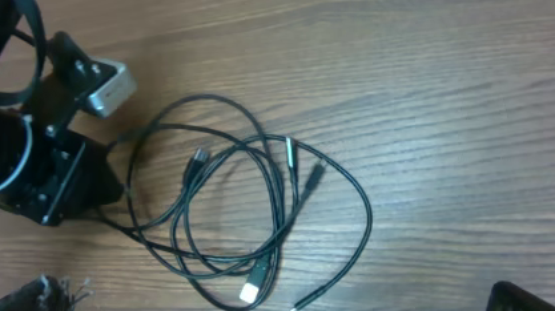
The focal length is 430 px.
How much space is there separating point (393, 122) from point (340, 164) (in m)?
0.062

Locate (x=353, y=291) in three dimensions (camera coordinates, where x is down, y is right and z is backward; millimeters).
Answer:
(121, 67, -383)

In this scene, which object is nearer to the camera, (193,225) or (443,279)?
(443,279)

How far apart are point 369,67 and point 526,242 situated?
0.674 feet

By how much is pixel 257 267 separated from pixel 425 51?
0.257 meters

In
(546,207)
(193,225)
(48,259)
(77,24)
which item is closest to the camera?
(546,207)

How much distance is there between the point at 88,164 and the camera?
0.319 meters

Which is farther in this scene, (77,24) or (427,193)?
(77,24)

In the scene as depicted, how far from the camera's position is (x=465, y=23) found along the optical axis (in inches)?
15.64

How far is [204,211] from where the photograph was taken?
429 millimetres

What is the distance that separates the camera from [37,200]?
1.005 ft

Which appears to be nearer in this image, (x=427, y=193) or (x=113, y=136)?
(x=427, y=193)

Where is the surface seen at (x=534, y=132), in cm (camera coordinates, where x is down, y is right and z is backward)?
(-2.0, 22.2, -36.8)

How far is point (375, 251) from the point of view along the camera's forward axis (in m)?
0.384

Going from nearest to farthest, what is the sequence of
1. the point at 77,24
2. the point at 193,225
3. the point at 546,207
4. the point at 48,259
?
the point at 546,207 → the point at 193,225 → the point at 48,259 → the point at 77,24

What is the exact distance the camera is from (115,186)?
1.285 ft

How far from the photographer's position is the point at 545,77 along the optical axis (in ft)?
1.224

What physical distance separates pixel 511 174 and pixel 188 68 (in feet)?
1.081

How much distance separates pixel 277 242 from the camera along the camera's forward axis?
0.405m

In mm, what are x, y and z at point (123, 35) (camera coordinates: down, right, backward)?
(-137, -175, -487)

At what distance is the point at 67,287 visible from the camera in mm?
452

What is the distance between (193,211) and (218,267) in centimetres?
6.0

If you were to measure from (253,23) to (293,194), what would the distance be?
0.607ft
